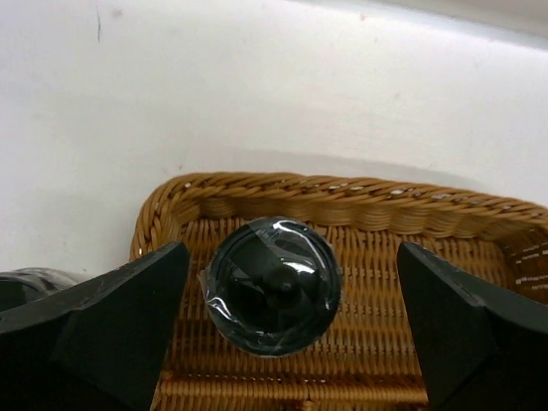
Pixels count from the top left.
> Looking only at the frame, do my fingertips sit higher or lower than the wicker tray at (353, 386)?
higher
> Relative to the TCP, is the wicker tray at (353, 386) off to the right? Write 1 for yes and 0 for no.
1
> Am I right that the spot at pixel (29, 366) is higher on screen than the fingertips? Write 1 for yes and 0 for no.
0
